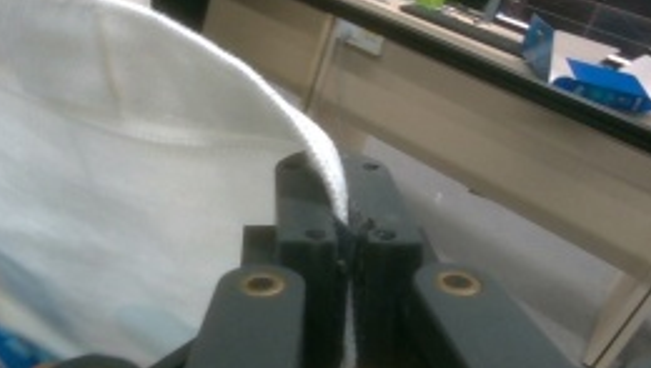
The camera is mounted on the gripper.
what is distance of point x=574, y=63 to the camera
I need it in m.
=> Point x=574, y=63 lies at roughly 1.40 metres from the camera.
Is the gap between the camera and point x=254, y=3 smaller than 4 metres?
=> yep
Does the camera see point x=519, y=13 from a shorter distance than point x=439, y=204?
=> yep
Depth ordering question: point x=439, y=133 in front of point x=101, y=6 relative to the camera?
=> nope
Measure point x=439, y=204 to point x=519, y=13, straight line. I need it in m.
=> The distance of point x=439, y=204 from point x=519, y=13 is about 0.83 metres.
What is the depth value of point x=266, y=36, in m?
=> Looking through the camera, point x=266, y=36 is about 1.91 metres away.
What is the Euclidean distance between point x=439, y=133 and point x=101, y=6, in m?
=> From point x=439, y=133 to point x=101, y=6 it is 1.68 metres.
